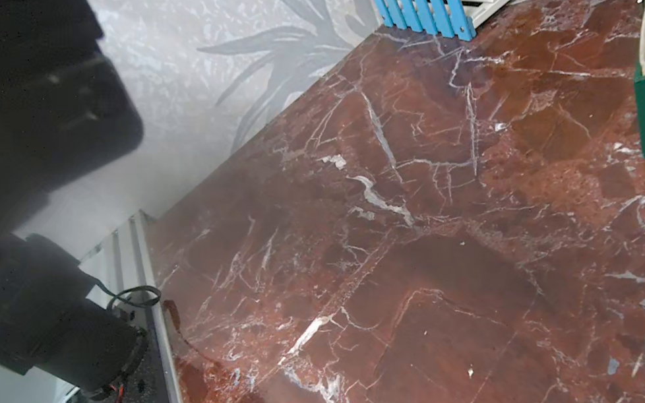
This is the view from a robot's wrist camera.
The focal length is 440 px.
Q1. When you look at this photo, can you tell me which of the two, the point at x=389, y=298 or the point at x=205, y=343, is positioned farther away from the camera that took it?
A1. point at x=205, y=343

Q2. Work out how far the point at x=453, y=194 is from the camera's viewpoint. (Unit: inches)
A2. 14.0

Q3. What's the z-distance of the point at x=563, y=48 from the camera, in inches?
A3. 15.8

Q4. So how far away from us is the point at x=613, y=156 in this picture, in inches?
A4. 11.1

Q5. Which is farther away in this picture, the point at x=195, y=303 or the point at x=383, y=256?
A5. point at x=195, y=303

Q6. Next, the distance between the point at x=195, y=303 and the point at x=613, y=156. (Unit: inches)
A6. 15.8

